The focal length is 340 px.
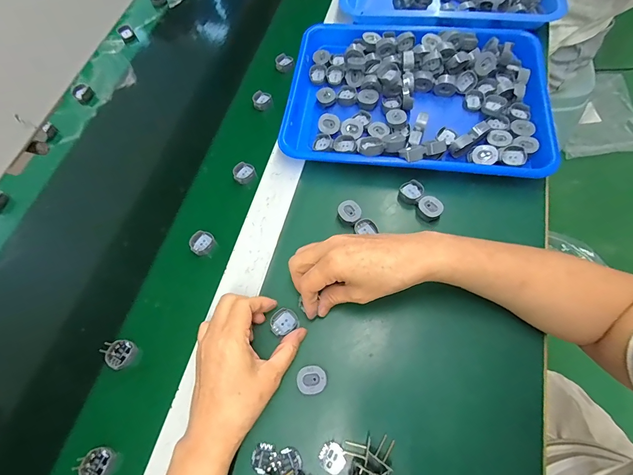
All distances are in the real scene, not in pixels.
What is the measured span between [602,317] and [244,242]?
36.3 centimetres

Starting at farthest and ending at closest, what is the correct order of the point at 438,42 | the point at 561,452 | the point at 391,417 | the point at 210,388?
the point at 438,42 > the point at 561,452 > the point at 391,417 > the point at 210,388

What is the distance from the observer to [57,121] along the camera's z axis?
1.999ft

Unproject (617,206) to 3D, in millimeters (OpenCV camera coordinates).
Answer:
(1029, -107, 1163)

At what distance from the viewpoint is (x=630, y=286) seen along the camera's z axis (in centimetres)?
30.7

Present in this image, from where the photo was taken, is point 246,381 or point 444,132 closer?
point 246,381

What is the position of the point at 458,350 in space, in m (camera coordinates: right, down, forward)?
(0.144, 0.115, 0.344)

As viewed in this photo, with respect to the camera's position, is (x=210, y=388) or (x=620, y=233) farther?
(x=620, y=233)

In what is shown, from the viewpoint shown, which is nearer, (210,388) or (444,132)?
(210,388)

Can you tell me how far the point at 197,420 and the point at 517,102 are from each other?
50.8 cm

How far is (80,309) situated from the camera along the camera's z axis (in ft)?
2.685

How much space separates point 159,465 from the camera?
12.30 inches

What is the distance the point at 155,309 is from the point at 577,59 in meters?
0.926

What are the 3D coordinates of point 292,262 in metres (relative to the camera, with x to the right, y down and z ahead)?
(-0.024, 0.026, 0.349)

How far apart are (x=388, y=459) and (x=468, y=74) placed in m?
0.460

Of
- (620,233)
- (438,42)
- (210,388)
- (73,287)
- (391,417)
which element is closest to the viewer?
(210,388)

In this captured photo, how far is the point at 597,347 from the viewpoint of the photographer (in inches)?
12.74

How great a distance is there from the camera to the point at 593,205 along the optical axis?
1.186 metres

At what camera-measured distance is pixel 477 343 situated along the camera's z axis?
343mm

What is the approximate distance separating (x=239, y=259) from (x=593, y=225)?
1.304 meters

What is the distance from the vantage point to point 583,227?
47.14 inches

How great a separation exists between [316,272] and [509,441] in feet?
0.762

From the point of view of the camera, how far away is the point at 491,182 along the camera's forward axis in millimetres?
414
